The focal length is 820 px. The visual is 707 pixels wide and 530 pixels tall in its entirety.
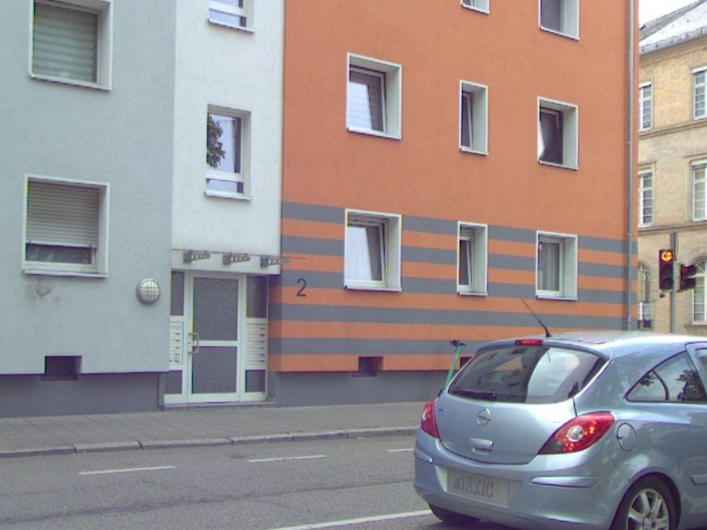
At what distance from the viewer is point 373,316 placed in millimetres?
15260

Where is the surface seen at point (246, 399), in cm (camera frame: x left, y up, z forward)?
(183, -219, 1362)

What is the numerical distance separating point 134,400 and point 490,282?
7.94 metres

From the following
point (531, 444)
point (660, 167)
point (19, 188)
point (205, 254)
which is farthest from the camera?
point (660, 167)

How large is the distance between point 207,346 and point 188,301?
31.7 inches

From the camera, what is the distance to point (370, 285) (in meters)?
15.2

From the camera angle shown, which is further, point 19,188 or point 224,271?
point 224,271

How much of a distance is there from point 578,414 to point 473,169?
12237 mm

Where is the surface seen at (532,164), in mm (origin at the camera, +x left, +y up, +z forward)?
(-3684, 2022, 17981)

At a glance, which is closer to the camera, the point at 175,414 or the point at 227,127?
the point at 175,414

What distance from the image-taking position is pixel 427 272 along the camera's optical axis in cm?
1611

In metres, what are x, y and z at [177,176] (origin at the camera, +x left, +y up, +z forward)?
(2.86, 1.37, 13.00)

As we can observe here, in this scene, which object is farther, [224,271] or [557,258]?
[557,258]

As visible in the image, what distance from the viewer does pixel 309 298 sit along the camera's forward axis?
1437cm

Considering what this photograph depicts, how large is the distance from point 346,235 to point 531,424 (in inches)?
421

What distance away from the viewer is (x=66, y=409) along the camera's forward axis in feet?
37.7

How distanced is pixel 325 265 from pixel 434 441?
909 centimetres

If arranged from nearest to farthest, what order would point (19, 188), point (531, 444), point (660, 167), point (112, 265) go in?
point (531, 444) < point (19, 188) < point (112, 265) < point (660, 167)

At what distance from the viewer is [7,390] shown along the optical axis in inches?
444

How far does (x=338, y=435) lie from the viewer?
11.0 metres

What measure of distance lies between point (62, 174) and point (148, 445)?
14.8 feet

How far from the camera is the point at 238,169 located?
45.7ft

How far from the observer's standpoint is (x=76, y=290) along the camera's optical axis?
464 inches
